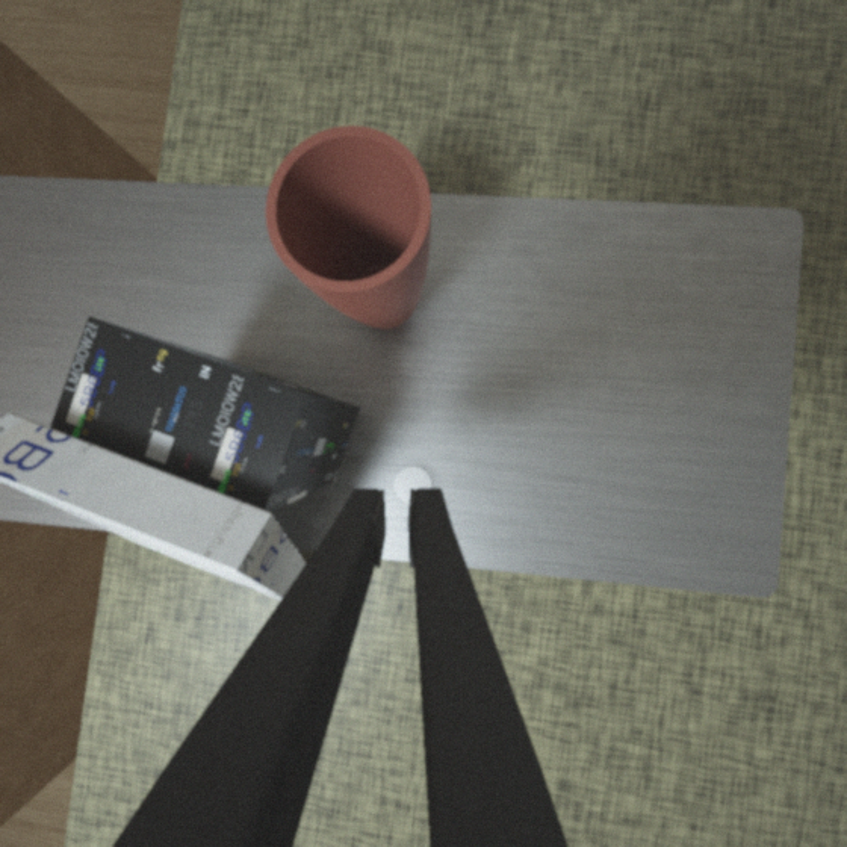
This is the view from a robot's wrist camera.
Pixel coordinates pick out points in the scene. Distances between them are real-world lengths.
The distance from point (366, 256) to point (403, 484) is 126 mm.
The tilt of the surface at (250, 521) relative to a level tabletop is 35°.
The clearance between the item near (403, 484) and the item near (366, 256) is 77 mm.
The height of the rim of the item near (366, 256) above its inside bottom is 73 mm.
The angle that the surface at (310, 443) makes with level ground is 90°.
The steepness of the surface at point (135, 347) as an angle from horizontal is 0°.
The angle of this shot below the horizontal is 87°.
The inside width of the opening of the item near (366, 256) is 51 mm.
